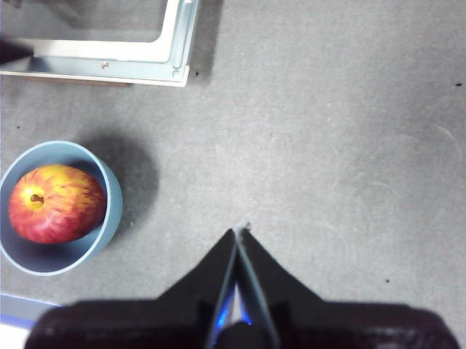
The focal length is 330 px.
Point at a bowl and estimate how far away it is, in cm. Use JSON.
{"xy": [36, 258], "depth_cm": 30.3}
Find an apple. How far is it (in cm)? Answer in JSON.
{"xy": [57, 201], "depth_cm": 28.3}
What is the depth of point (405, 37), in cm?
31.5
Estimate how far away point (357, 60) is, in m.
0.320
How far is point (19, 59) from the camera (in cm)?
34.6
